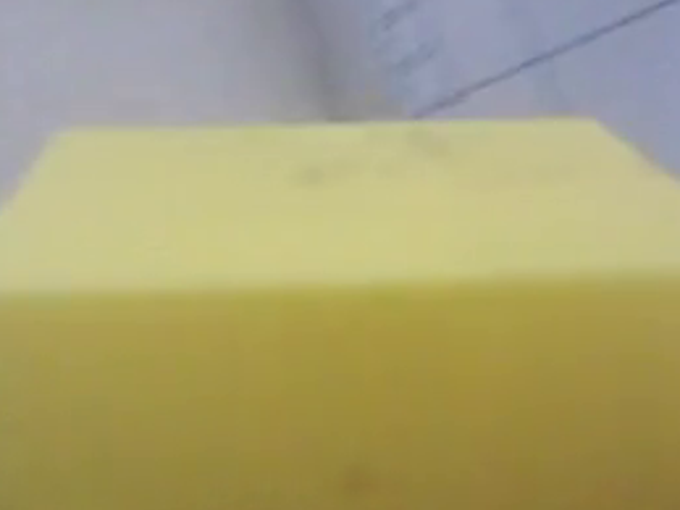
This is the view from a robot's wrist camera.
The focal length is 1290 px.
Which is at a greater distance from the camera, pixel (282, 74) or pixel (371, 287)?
Pixel (282, 74)

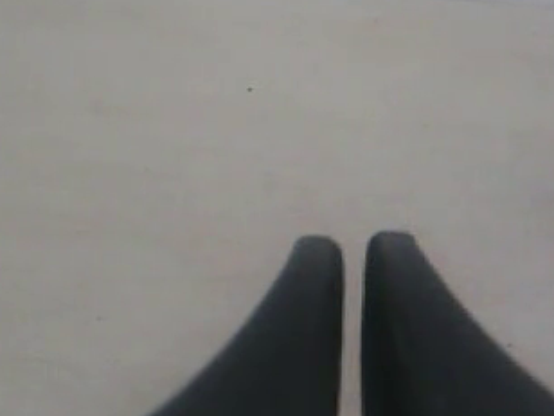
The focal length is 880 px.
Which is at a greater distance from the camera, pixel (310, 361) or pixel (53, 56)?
Pixel (53, 56)

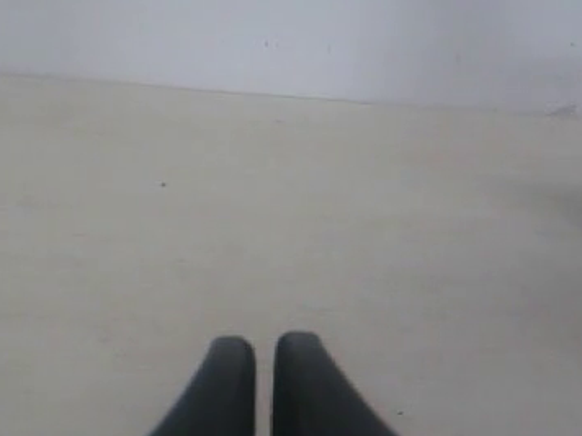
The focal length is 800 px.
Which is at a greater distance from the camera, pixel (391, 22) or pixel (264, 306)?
Pixel (391, 22)

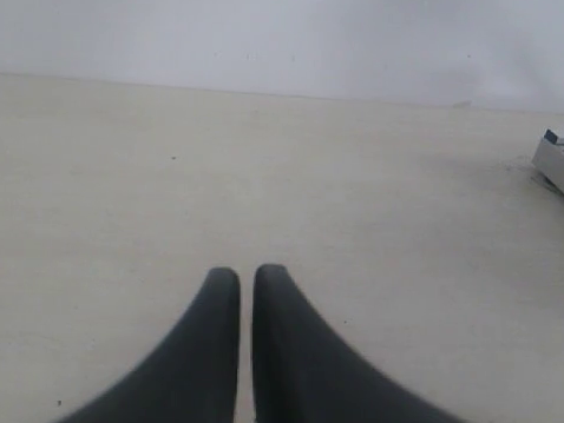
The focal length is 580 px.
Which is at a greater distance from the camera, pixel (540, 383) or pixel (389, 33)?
Pixel (389, 33)

